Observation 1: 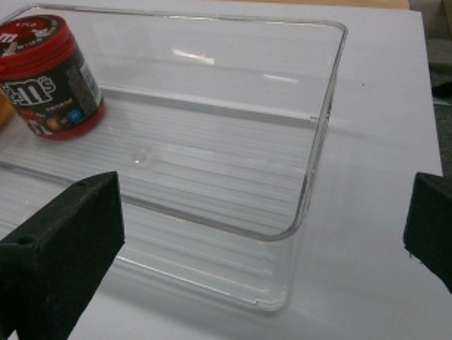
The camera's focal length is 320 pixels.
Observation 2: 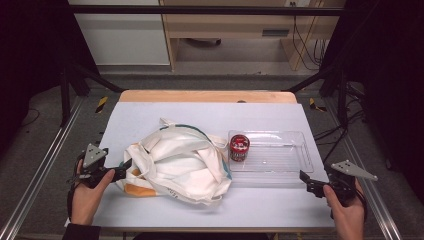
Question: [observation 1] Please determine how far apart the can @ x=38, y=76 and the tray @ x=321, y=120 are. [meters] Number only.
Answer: 0.205

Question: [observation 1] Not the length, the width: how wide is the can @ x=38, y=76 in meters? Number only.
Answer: 0.060

